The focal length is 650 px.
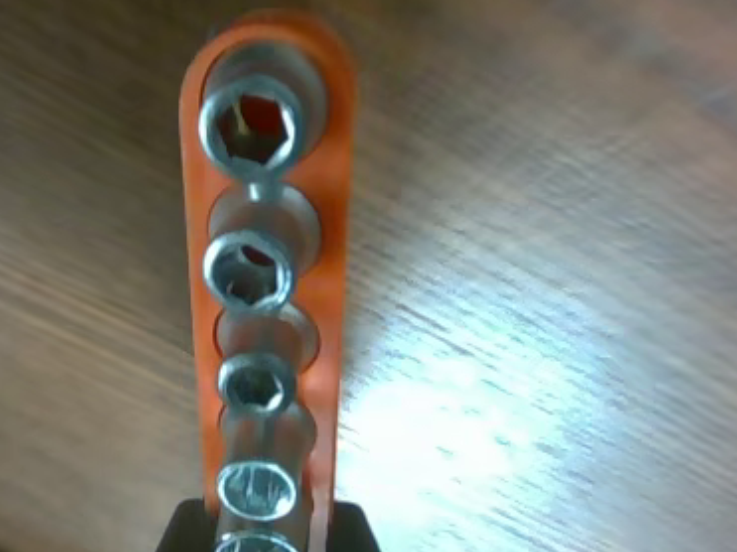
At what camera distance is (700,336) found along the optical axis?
0.338ft

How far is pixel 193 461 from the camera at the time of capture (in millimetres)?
118

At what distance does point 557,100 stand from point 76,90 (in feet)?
0.205

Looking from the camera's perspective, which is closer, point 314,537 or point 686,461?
point 314,537

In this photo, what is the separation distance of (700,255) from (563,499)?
50 millimetres

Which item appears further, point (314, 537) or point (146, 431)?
point (146, 431)

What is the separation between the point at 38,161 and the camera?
88 mm

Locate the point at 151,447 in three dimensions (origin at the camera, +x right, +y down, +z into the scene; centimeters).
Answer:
(-4.1, 3.2, 11.6)

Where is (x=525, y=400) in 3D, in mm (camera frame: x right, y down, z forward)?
(25, 20, 109)

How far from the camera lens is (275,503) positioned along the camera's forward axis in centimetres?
7.4

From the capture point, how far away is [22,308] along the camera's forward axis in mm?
101

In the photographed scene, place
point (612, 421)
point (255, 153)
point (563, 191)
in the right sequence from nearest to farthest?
point (255, 153)
point (563, 191)
point (612, 421)

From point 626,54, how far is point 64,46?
7.0cm

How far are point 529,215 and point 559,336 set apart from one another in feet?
0.070

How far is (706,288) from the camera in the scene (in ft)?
0.325

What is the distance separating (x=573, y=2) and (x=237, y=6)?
0.129ft

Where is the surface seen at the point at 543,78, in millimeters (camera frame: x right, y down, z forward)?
(21, -24, 84)

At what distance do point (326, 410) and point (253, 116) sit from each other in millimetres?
38

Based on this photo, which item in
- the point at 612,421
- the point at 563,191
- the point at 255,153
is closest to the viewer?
the point at 255,153

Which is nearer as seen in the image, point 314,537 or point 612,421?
point 314,537

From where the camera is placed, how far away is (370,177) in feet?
0.295

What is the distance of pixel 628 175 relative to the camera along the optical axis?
0.090 meters

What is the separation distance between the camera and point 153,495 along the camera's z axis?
0.402 feet
